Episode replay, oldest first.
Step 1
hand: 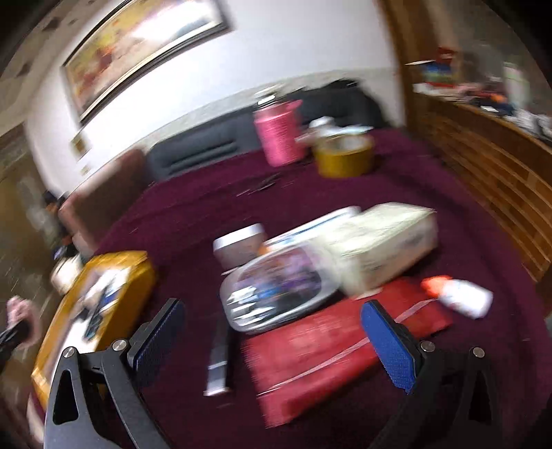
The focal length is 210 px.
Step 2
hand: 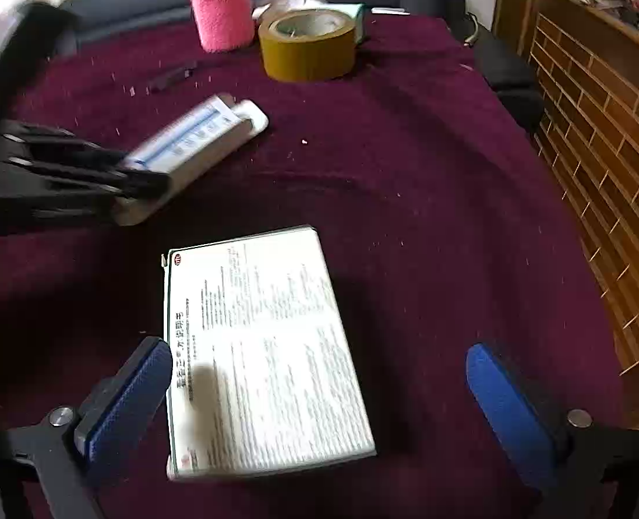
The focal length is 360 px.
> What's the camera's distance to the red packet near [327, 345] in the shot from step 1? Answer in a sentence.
The distance between the lens and the red packet near [327, 345] in the shot from step 1 is 14.8cm.
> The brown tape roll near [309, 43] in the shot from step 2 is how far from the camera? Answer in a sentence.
Measured from the camera, the brown tape roll near [309, 43] in the shot from step 2 is 30.7cm away.
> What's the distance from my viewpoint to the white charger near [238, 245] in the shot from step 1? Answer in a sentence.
From the lens, the white charger near [238, 245] in the shot from step 1 is about 25.6cm away.
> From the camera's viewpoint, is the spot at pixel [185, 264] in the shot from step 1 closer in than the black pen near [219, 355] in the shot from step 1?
nope
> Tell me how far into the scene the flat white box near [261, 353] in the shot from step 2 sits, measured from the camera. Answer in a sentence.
The flat white box near [261, 353] in the shot from step 2 is at a depth of 12.8cm.
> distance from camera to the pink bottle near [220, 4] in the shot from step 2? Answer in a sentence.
The depth of the pink bottle near [220, 4] in the shot from step 2 is 36.2cm.
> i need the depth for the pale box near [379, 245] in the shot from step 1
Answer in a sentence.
The camera sees the pale box near [379, 245] in the shot from step 1 at a depth of 15.9cm.
